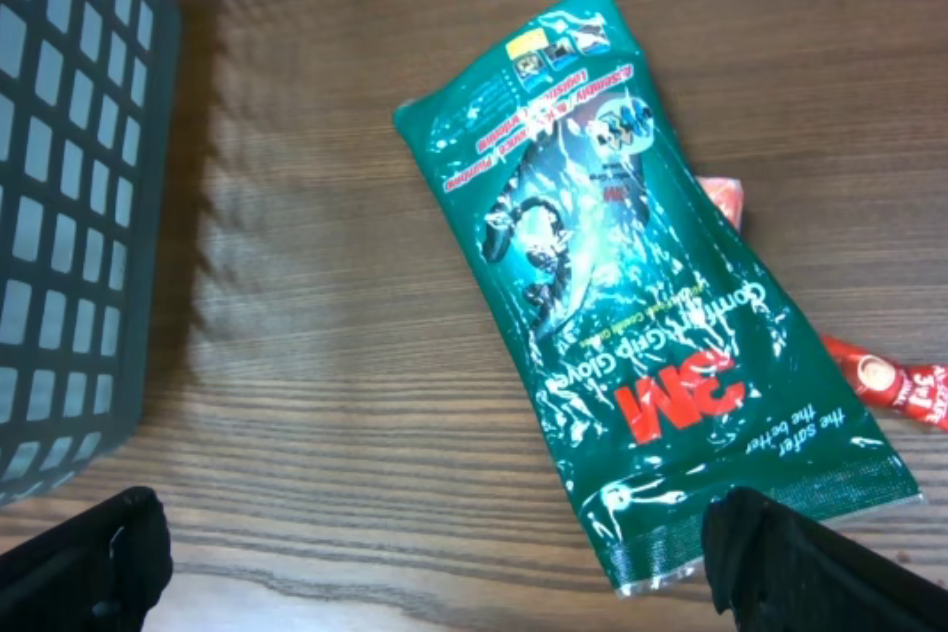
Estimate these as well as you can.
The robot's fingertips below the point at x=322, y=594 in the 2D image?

No.

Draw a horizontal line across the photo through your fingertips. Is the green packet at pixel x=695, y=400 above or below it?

The green packet at pixel x=695, y=400 appears above the fingertips in the photo.

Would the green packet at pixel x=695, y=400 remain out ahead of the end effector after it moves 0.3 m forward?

no

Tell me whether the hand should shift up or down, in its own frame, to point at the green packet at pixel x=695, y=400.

The gripper should go down.

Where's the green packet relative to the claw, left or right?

Confirmed: right.

